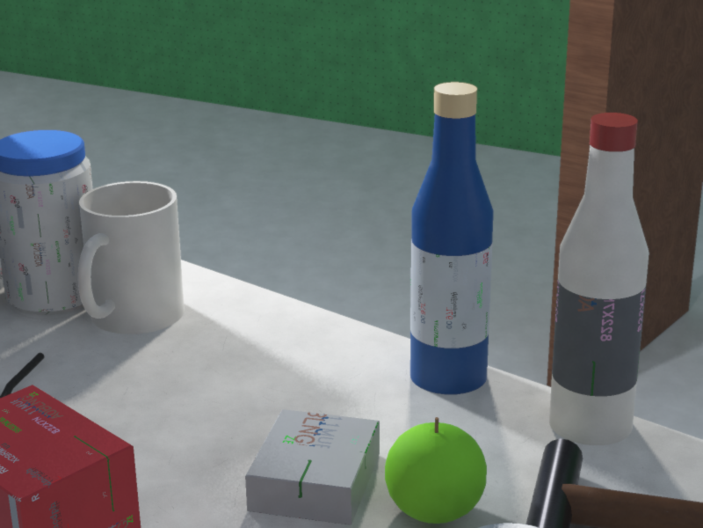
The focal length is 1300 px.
Question: Would you mind estimating how wide the bottle at (451, 254) is? Tell me briefly.
Answer: Maybe 5.8 cm.

Question: Which is closest to the camera between the box at (314, 466) and the jar? Answer in a sentence.
Answer: I'd say the box.

Question: Can you tell whether the box at (314, 466) is broader than 20 cm?
Answer: Nope.

Question: longest dimension the bottle at (451, 254)
Tell me briefly.
Answer: Approximately 23.5 cm.

